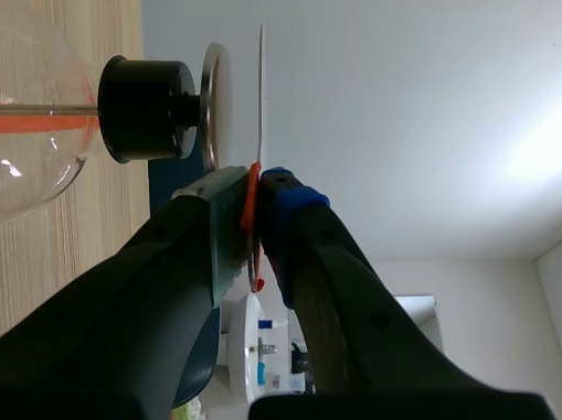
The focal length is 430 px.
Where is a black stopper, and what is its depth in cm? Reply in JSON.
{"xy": [149, 104], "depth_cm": 14.7}
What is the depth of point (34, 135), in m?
0.14
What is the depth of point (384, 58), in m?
1.27
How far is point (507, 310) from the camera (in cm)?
263.6
